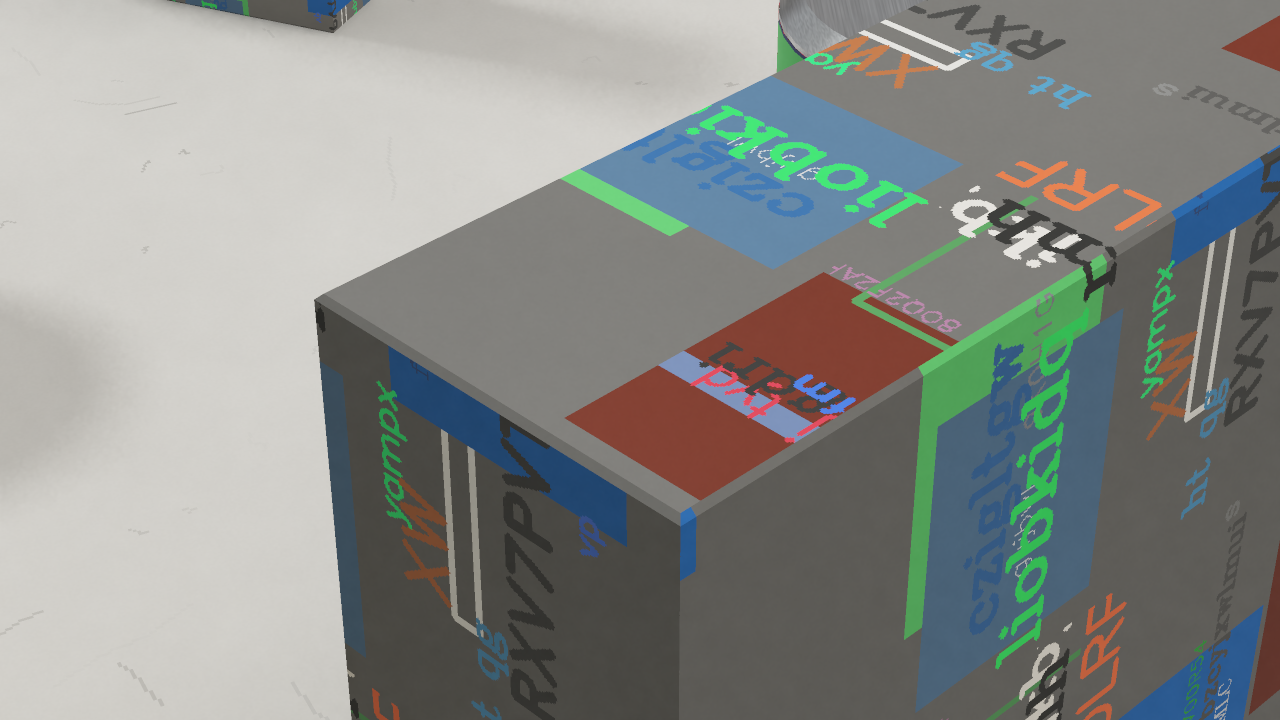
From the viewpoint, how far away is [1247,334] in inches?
12.81

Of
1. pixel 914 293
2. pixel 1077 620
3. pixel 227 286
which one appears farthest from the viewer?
pixel 227 286

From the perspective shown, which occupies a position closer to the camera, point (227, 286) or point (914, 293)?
point (914, 293)

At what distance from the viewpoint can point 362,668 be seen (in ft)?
1.027

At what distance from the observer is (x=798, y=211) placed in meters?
0.299

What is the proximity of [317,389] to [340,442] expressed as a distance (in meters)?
0.265

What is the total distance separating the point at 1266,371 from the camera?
0.334m

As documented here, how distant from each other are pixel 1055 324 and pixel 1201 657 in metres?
0.089

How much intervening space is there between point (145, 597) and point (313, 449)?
56mm

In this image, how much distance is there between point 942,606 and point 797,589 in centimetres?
3.1

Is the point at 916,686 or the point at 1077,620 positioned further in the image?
the point at 1077,620

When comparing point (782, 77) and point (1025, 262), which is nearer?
point (1025, 262)

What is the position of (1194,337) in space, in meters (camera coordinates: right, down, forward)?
(0.069, -0.003, 0.315)

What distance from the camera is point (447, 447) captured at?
27.7 centimetres

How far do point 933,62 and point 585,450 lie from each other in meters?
0.095

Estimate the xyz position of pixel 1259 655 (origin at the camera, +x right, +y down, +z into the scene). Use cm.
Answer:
(9.1, 4.3, 37.3)

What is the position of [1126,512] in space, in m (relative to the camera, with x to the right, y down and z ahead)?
(0.062, 0.019, 0.322)

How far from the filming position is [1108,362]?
11.87 inches

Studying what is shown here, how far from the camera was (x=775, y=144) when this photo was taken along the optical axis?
31.2 centimetres

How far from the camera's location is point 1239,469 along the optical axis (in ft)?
1.118

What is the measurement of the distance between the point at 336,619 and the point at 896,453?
0.238 meters

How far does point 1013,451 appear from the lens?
11.56 inches

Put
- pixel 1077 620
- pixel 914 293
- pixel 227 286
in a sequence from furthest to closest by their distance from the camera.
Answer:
pixel 227 286, pixel 1077 620, pixel 914 293
